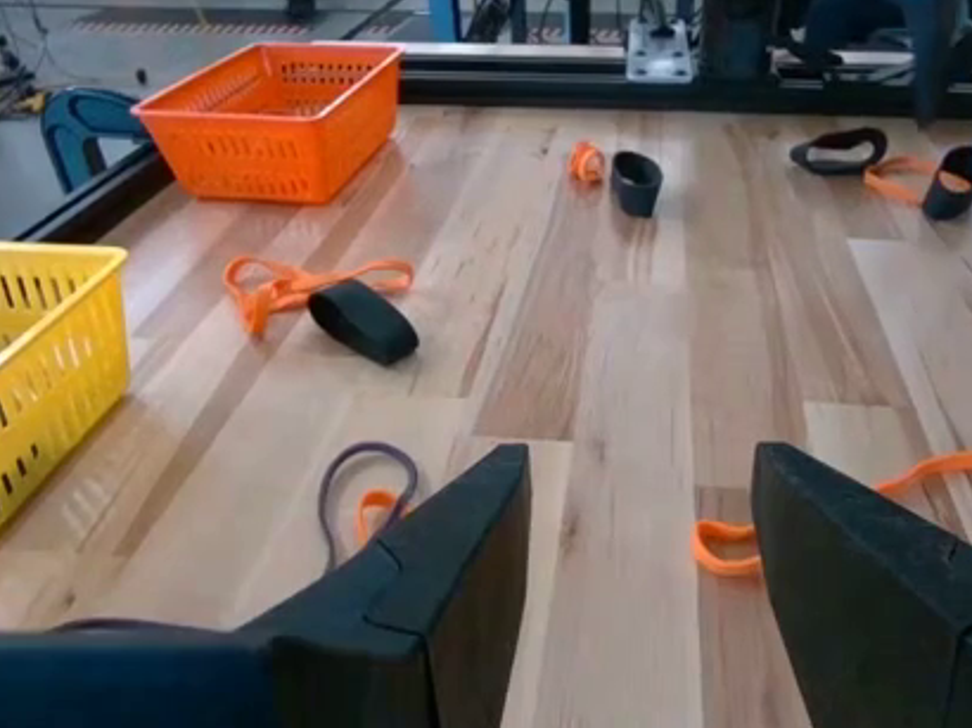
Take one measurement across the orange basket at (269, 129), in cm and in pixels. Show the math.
True span: about 15.4 cm
Edges: (145, 123), (394, 123)
Span in the image = 394 - 145 = 249 px
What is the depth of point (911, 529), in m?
0.077
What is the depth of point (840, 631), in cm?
7.9
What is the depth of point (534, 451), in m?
0.281
